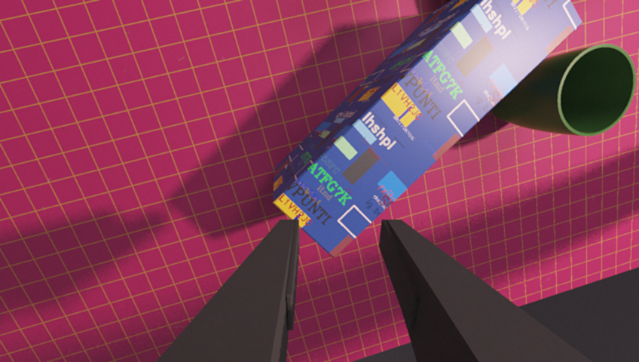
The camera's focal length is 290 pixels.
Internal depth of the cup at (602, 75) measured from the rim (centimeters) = 7
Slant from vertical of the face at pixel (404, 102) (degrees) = 90
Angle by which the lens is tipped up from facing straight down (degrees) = 15
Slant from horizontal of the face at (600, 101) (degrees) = 88
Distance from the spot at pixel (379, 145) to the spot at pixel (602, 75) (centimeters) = 19
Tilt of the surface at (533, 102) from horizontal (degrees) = 87
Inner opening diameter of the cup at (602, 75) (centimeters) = 5
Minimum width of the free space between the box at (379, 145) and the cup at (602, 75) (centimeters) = 3
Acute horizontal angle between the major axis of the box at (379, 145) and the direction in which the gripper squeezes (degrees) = 44
